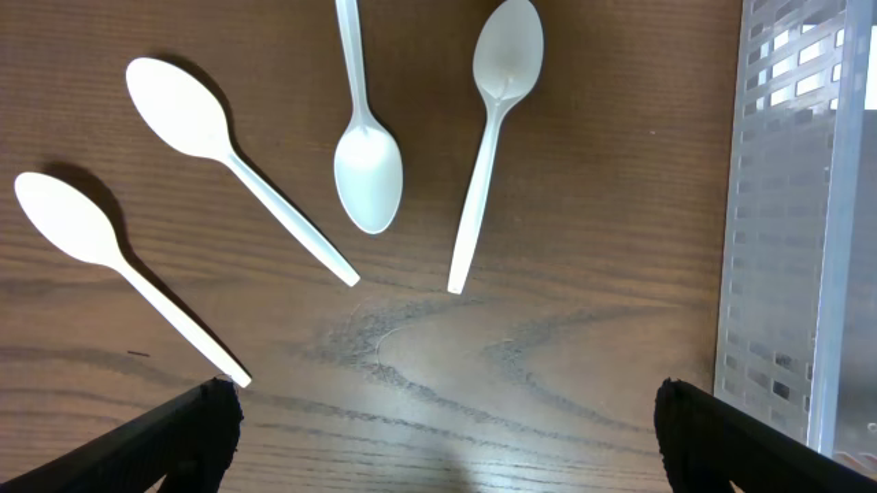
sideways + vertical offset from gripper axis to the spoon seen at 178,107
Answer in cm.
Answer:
14.6 cm to the left, then 3.4 cm up
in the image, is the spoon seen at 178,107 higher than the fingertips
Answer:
yes
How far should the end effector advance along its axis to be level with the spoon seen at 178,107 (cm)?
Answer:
approx. 18.3 cm
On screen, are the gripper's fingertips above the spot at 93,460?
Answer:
yes
